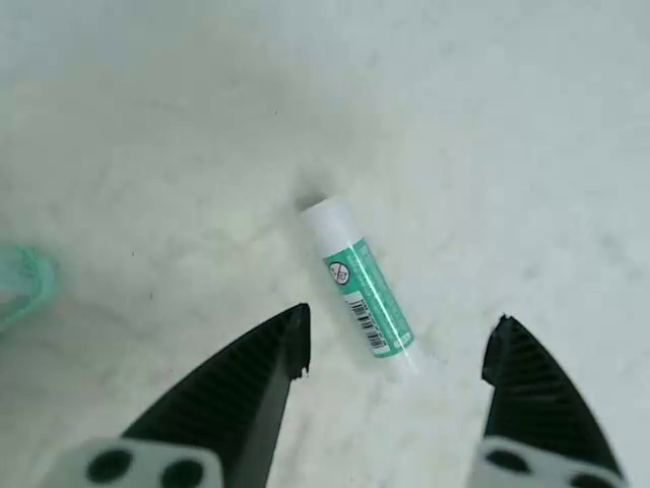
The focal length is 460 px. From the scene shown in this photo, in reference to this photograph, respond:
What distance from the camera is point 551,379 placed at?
0.327 feet

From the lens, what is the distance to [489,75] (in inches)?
8.50

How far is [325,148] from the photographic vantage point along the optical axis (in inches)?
8.16

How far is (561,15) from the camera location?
0.719 ft

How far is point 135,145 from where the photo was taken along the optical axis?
0.644 feet

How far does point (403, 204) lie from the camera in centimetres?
21.3

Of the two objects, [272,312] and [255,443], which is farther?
[272,312]

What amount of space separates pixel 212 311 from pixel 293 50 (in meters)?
0.121

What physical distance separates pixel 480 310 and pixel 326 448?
3.87 inches

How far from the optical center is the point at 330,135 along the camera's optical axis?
207mm

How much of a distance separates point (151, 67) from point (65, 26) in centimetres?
3.8

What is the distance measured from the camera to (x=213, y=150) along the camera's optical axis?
0.659 feet

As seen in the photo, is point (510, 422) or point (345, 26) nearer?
point (510, 422)

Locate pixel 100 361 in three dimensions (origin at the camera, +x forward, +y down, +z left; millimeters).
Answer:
(197, 50, 100)

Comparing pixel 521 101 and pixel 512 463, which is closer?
pixel 512 463

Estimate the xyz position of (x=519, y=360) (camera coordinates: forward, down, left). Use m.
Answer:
(0.106, 0.027, -0.043)

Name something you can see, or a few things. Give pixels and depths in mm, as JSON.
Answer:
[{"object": "glue stick", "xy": [361, 295], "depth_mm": 198}]

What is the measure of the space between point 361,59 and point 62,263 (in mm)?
157
